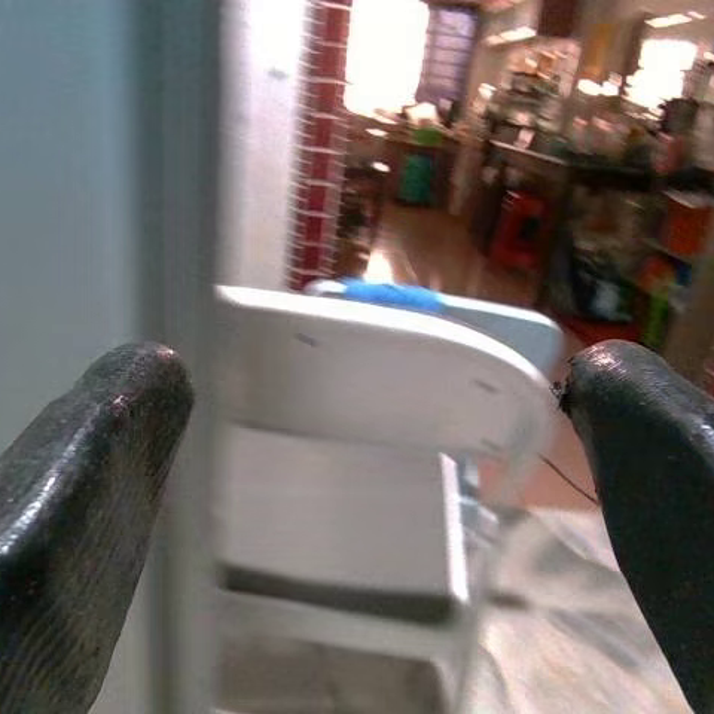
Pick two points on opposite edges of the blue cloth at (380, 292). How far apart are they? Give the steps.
Actual span ≈ 13.4 cm
Edge pixels: (346, 287), (442, 302)
Span in pixels = √((442 − 346)² + (302 − 287)²) = 97 px
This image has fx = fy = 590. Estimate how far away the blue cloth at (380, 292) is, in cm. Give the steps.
Depth = focal length × actual span ÷ span in pixels = 590 × 13.4 ÷ 97 = 81.5 cm
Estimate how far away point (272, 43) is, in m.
0.85
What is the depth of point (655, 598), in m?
0.08
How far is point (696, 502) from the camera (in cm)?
6.7
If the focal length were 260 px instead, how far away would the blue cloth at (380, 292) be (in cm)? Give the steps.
Depth = focal length × actual span ÷ span in pixels = 260 × 13.4 ÷ 97 = 35.9 cm
